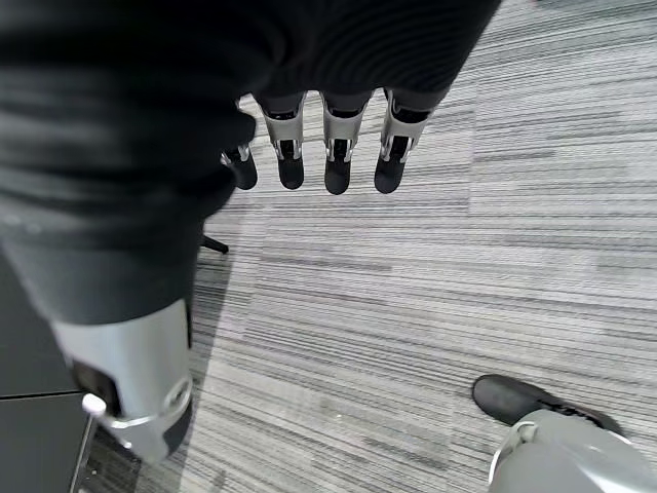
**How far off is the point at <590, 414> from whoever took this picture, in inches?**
17.1 inches

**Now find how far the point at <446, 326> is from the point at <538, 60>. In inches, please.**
20.8 inches

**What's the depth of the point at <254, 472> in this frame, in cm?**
64.1 centimetres

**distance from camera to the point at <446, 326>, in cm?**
55.7 centimetres

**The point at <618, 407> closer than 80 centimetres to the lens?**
Yes

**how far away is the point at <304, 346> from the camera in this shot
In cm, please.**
67.1 centimetres

